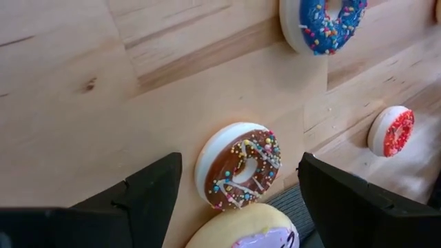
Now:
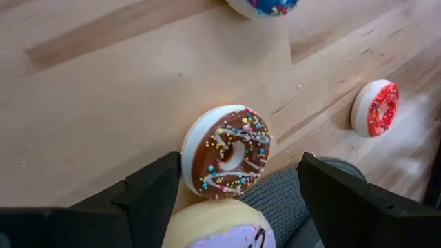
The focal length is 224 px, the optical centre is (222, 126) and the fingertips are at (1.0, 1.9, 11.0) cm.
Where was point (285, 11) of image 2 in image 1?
[334, 52]
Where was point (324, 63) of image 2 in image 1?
[353, 89]
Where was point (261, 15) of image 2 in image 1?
[316, 55]
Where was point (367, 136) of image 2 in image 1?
[381, 155]
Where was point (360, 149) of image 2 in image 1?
[371, 166]
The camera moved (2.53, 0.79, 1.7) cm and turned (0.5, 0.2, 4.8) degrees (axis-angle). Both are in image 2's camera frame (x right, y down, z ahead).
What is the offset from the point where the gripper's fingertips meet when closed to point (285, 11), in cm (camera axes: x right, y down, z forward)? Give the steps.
In image 1: (334, 52)
Lens distortion: small
With the camera's turn undone = (334, 52) rotated by (-0.5, -0.2, -4.8) degrees = (326, 45)
Parallax in x = 326 - 285 = 41 px
Pixels from centre = 326 - 222 = 104 px
Depth = (focal length · move right - pixels from centre · move ahead) / parallax = (224 · 2.53 - 104 · 1.7) / 41 = (566.72 - 176.8) / 41 = 389.92 / 41 = 9.5 cm
Right of the camera = (x - centre x) · depth / focal length = (285 - 222) · 9.5 / 224 = 2.7 cm
Down from the camera = (y - centre y) · depth / focal length = (11 - 126) · 9.5 / 224 = -4.9 cm
Offset = (right, down, depth) - fingertips = (2.7, -4.9, 9.5) - (1.0, 1.9, 11.0) = (1.7, -6.8, -1.5) cm
Between the fingers? no
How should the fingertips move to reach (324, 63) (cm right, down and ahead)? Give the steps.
In image 1: (353, 89)
Lens distortion: small
With the camera's turn undone = (353, 89) rotated by (-0.5, -0.2, -4.8) degrees = (348, 80)
Parallax in x = 348 - 324 = 24 px
Pixels from centre = 348 - 222 = 126 px
Depth = (focal length · move right - pixels from centre · move ahead) / parallax = (224 · 2.53 - 126 · 1.7) / 24 = (566.72 - 214.2) / 24 = 352.52 / 24 = 14.7 cm
Right of the camera = (x - centre x) · depth / focal length = (324 - 222) · 14.7 / 224 = 6.7 cm
Down from the camera = (y - centre y) · depth / focal length = (63 - 126) · 14.7 / 224 = -4.1 cm
Offset = (right, down, depth) - fingertips = (6.7, -4.1, 14.7) - (1.0, 1.9, 11.0) = (5.7, -6.0, 3.7) cm
Between the fingers? no
